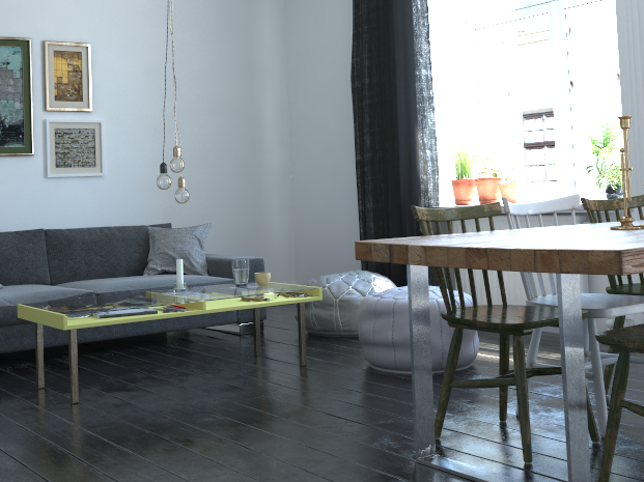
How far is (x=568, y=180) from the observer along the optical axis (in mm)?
5926

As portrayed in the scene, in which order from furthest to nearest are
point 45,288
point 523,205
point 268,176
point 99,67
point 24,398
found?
point 268,176 → point 99,67 → point 45,288 → point 24,398 → point 523,205

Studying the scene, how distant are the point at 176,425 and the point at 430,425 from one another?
3.46 feet

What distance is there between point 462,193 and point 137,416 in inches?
125

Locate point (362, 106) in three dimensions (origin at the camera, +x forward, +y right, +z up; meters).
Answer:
(6.49, 0.29, 0.96)

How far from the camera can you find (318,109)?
23.5ft

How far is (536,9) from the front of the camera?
6.01 meters

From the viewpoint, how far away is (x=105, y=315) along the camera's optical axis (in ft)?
13.5

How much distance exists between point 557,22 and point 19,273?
3.79 m

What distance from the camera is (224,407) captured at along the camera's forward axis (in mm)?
3903

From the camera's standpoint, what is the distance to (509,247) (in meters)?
2.62

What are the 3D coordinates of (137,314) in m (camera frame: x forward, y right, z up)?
(4.19, -0.85, -0.34)

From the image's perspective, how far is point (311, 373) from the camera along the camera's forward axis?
15.1 ft

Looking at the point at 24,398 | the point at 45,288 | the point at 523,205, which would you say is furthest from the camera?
the point at 45,288

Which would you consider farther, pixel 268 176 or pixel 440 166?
pixel 268 176

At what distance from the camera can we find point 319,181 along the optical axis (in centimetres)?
720

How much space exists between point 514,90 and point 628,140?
1364 millimetres

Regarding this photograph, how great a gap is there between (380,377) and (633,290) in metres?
1.25

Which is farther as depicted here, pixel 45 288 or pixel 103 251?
pixel 103 251

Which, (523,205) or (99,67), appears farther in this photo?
(99,67)

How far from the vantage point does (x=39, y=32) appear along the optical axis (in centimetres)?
617

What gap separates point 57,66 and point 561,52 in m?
3.42

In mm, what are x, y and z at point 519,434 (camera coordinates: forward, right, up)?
(3394, 694, -681)
